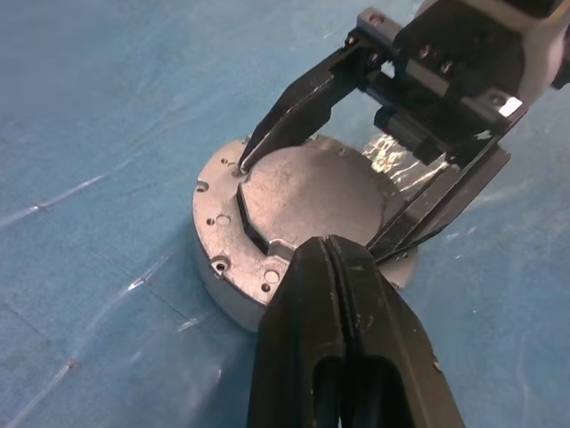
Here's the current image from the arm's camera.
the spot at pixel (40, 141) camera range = 18.2 centimeters.
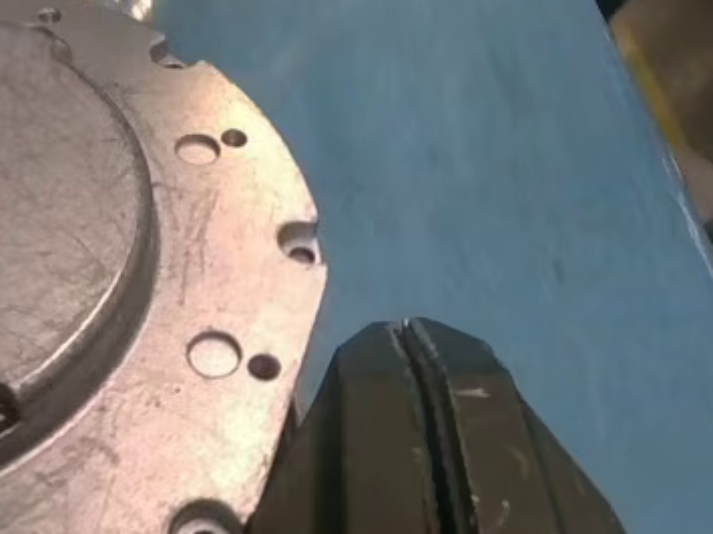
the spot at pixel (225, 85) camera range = 10.3 centimeters.
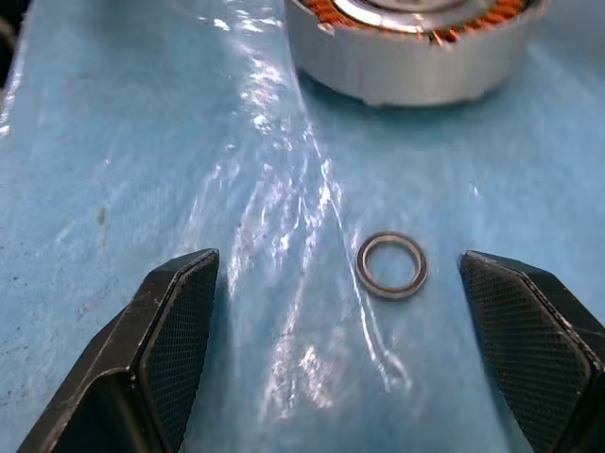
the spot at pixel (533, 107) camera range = 13.6 centimeters.
